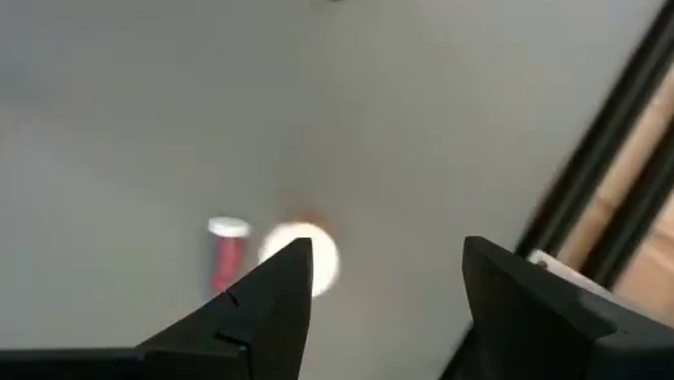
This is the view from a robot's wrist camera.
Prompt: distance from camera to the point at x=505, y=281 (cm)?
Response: The camera is 8.3 cm from the point at x=505, y=281.

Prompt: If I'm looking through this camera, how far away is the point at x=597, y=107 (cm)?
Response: 30.4 cm, roughly.

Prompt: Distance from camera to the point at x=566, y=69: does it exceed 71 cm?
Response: no

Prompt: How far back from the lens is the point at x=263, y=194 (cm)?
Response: It's roughly 30.3 cm from the lens.

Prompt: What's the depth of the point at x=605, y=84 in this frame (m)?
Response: Around 0.303 m.

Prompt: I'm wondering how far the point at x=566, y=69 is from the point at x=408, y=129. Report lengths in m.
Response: Somewhere around 0.127 m.

